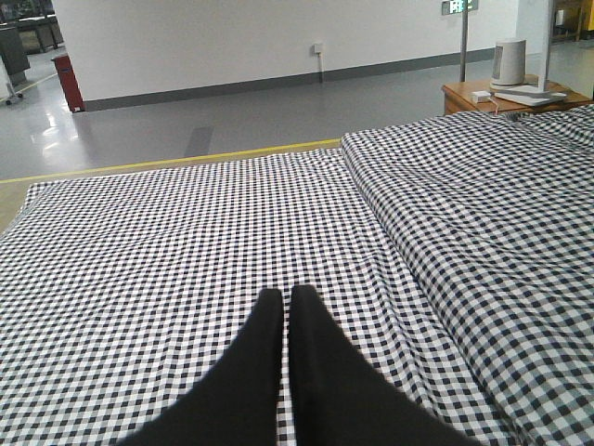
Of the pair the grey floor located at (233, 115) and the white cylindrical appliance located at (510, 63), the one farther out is the grey floor.
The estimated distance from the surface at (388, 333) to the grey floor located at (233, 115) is 10.6 feet.
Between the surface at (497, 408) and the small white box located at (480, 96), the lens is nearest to the surface at (497, 408).
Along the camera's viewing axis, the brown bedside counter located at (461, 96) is 6.0 feet out.
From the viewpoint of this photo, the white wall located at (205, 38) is 13.9 feet away.
